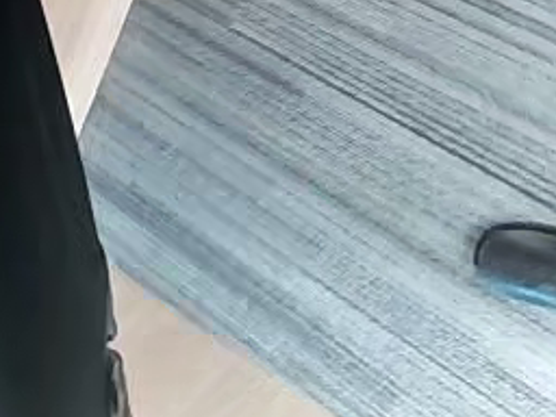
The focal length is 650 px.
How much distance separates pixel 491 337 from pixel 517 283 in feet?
0.239

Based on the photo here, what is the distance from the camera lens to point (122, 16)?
2.331 feet

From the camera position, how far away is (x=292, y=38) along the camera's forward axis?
2.153 feet

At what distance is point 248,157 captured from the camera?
0.709 meters

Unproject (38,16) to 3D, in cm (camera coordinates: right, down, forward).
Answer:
(-2.5, -2.0, 6.5)

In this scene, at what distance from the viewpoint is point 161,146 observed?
2.450 feet

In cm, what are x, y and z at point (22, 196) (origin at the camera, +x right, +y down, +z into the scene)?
(-2.5, -0.1, 6.4)

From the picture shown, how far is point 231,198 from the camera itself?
2.397ft

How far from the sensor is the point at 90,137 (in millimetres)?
779

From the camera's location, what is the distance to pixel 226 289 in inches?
30.05

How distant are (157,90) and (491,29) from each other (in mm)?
353

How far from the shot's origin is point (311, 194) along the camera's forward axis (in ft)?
2.279

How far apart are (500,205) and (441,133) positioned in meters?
0.080

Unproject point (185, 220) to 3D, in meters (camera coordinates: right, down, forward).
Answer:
(-0.107, 0.013, 0.760)

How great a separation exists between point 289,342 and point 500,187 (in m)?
0.276

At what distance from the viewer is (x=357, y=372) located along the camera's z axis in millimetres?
728

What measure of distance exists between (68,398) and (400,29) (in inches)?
23.22

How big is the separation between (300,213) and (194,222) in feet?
0.425
